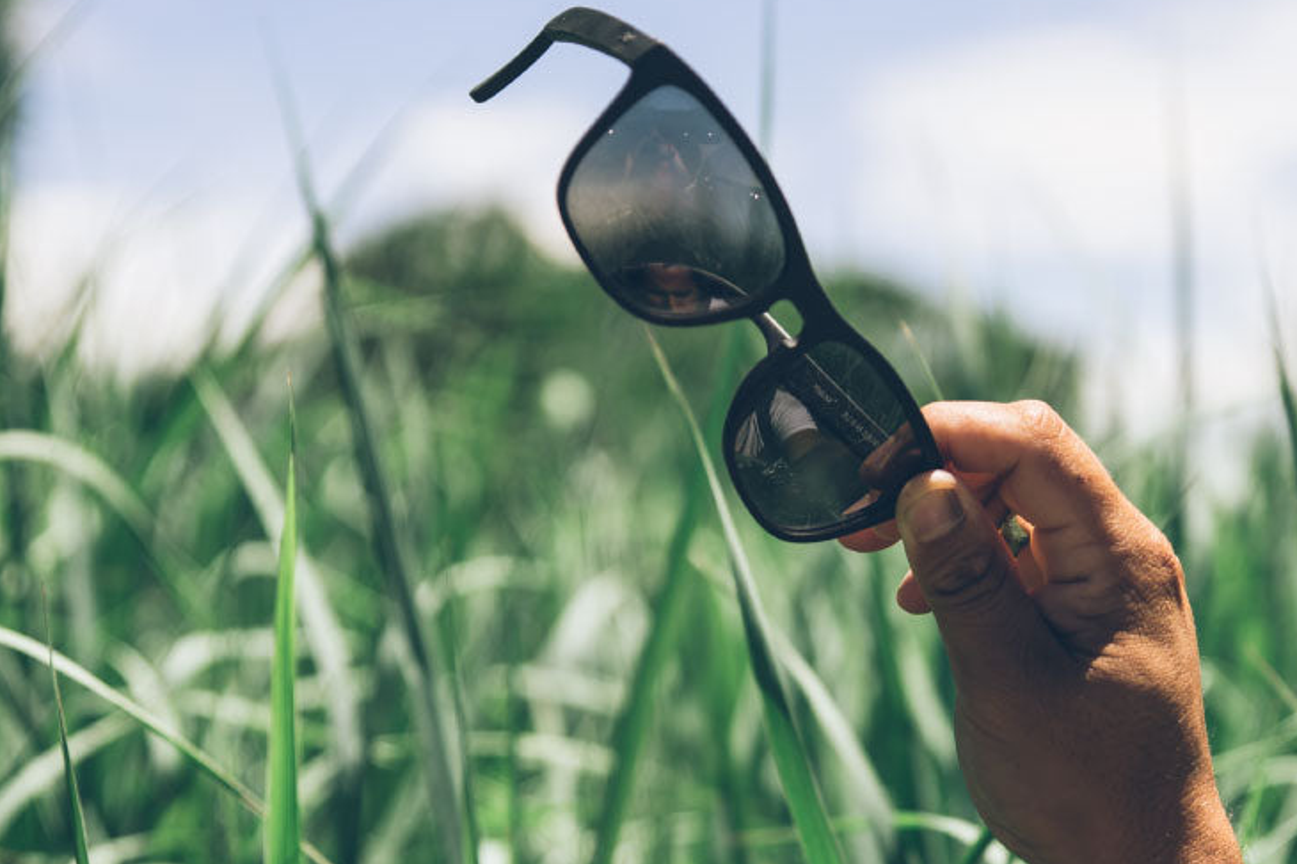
### Need depth of the black sunglasses located at (720, 271) from the camera. Use cm.
Somewhere near 40.2 cm.

### Quick question, how long is the sunglasses frame located at (759, 304)? Use cm.
I make the sunglasses frame located at (759, 304) about 13.2 cm.

### What is the longest dimension of the black sunglasses located at (720, 271)? Use cm.
around 13.3 cm

